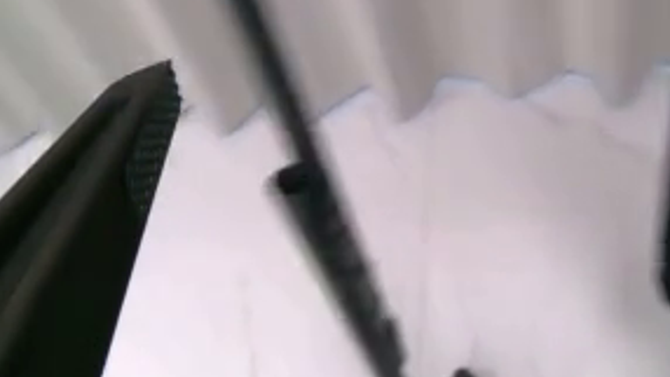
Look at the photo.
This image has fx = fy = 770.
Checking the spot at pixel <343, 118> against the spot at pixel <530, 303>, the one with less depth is the spot at pixel <530, 303>.
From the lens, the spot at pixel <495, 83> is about 1.41 metres away.
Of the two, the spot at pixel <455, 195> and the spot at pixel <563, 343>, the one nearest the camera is the spot at pixel <563, 343>.
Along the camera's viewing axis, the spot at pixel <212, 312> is 1.32 metres out.
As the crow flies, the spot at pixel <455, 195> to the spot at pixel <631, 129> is 0.34 metres.
